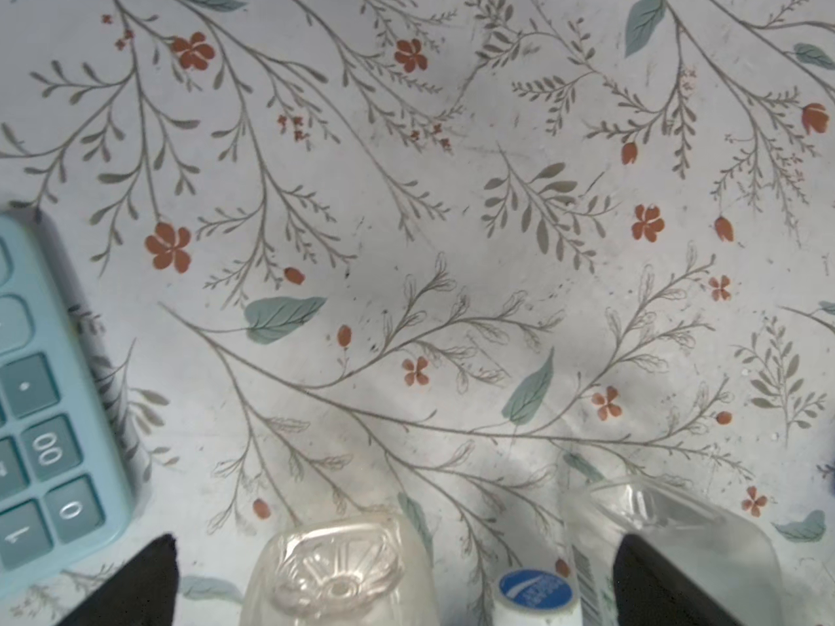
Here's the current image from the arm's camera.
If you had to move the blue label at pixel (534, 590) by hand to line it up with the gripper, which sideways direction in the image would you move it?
left

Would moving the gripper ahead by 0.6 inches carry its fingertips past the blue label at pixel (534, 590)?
nope

